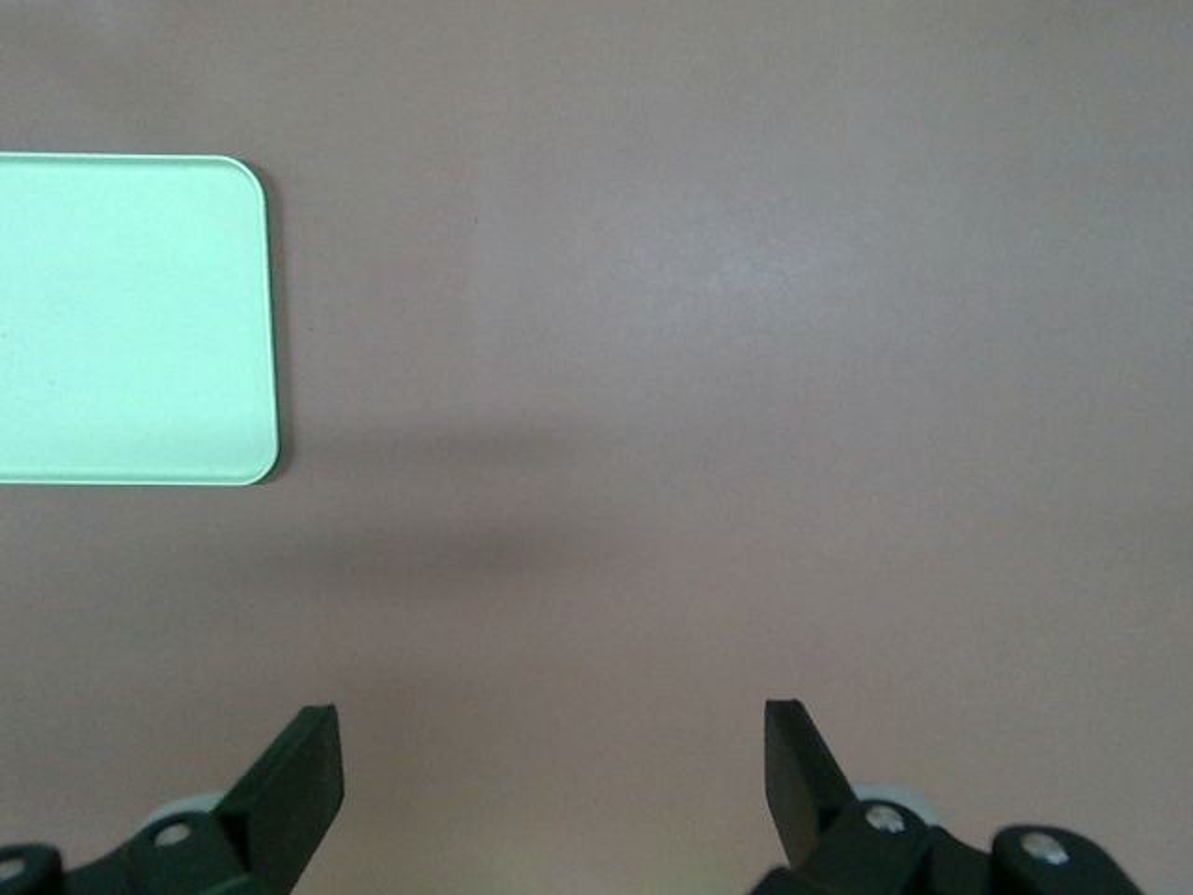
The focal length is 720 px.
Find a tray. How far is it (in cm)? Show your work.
Location: (135, 256)
Opposite edges: (138, 155), (138, 483)
Apparent size = 483 − 155 = 328 px
Physical size ≈ 26.9 cm
Distance from the camera = focal length × physical size ÷ apparent size = 720 × 26.9 ÷ 328 = 59.0 cm
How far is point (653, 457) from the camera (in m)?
0.608
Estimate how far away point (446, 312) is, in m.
0.591
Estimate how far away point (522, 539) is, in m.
0.620
